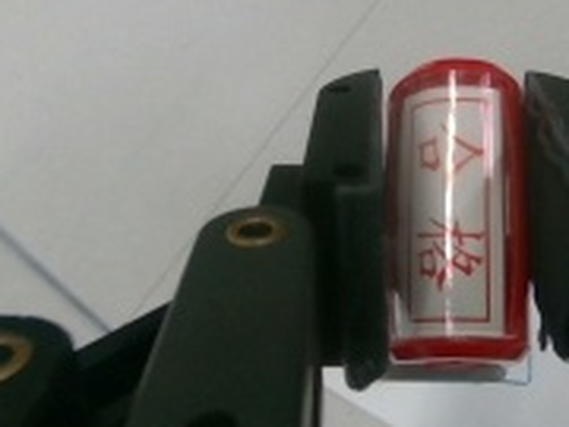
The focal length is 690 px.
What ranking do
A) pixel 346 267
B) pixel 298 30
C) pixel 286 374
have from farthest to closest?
pixel 298 30 → pixel 346 267 → pixel 286 374

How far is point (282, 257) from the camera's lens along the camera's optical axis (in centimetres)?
7.7

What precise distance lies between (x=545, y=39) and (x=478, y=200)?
8.06 inches

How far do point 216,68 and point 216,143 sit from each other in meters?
0.04

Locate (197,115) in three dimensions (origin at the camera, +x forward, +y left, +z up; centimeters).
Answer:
(26.7, 3.1, 3.7)

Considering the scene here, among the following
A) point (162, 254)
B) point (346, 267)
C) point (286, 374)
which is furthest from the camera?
point (162, 254)

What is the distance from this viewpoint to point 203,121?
26.6cm

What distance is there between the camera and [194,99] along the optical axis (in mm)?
271

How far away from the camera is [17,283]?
0.787 feet

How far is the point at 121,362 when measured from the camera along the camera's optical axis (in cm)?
8.0

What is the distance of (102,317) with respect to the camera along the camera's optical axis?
9.12 inches

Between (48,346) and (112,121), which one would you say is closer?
(48,346)

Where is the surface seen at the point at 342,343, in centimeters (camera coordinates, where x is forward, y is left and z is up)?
(9.1, -0.8, -1.7)

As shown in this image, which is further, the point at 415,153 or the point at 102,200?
the point at 102,200

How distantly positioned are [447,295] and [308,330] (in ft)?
0.12

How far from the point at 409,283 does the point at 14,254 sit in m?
0.18

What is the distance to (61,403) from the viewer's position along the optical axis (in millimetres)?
66

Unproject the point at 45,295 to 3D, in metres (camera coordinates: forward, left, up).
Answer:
(0.237, 0.075, -0.026)

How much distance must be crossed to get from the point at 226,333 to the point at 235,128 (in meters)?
0.20

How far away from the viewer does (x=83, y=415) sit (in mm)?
71

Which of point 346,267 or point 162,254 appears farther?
point 162,254

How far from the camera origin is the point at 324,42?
27.9 cm

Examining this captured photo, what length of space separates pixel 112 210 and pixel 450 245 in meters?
0.17
